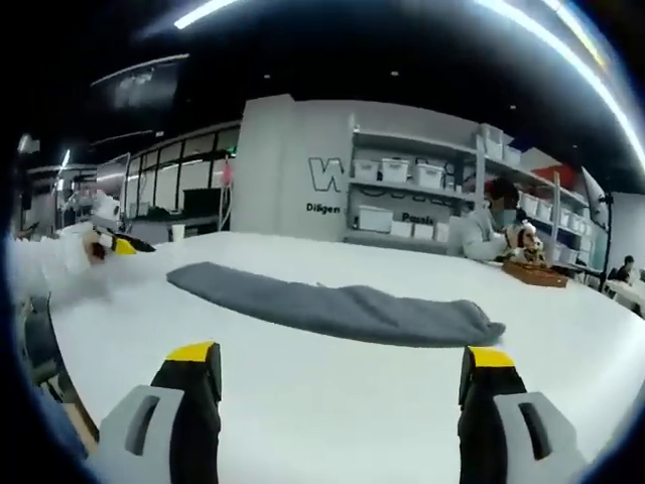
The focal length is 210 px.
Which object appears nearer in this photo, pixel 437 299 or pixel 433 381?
pixel 433 381

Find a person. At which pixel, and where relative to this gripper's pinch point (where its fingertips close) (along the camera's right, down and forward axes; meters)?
(484, 227), offset (0.981, -0.214, 1.019)

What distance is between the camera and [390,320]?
0.35 m

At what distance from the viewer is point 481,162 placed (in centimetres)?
181.7

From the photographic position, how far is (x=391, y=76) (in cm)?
189.3

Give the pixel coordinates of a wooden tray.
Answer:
[534, 274]

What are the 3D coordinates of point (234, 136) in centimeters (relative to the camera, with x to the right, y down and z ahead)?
(-178.7, -207.3, 314.8)

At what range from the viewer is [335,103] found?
2.50 meters

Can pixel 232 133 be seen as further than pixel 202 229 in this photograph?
Yes

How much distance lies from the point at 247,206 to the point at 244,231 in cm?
36.6

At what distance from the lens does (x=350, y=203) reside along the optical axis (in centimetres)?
272.5

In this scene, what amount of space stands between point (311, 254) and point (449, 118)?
3011 mm

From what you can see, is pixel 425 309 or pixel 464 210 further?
pixel 464 210

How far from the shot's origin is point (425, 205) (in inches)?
102.73

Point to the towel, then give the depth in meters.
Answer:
(333,308), 0.383 meters

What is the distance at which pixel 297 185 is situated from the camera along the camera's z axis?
9.136 ft

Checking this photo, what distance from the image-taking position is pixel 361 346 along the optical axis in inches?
11.56

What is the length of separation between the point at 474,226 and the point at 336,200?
74.35 inches

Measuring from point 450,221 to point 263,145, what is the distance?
8.327 ft

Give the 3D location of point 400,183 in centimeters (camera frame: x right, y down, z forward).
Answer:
(68.6, -69.8, 202.7)
